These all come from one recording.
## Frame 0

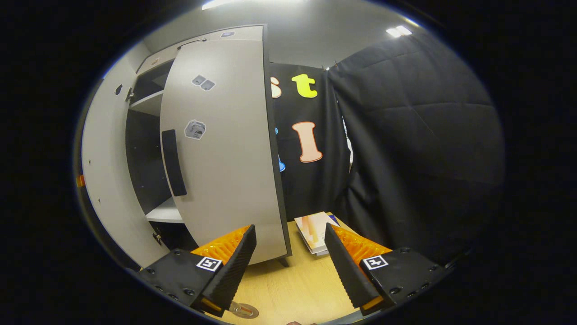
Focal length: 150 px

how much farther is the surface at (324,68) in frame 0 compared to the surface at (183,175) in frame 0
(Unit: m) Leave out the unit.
0.735

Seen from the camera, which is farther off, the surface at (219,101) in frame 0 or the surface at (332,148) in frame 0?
surface at (332,148) in frame 0

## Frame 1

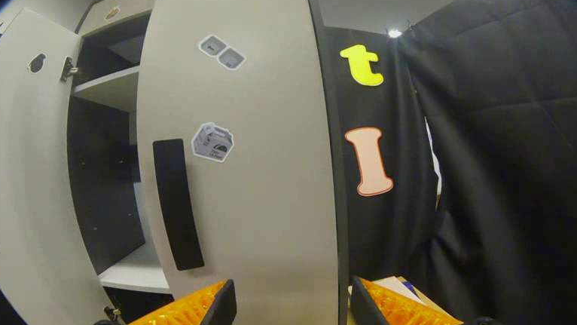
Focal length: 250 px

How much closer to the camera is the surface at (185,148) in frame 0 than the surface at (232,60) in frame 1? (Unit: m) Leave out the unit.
0.054

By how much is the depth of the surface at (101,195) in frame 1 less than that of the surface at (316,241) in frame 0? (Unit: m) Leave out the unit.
0.090

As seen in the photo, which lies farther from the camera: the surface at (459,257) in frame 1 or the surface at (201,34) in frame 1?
surface at (459,257) in frame 1

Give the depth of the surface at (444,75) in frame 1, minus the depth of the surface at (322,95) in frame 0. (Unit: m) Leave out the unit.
-0.219

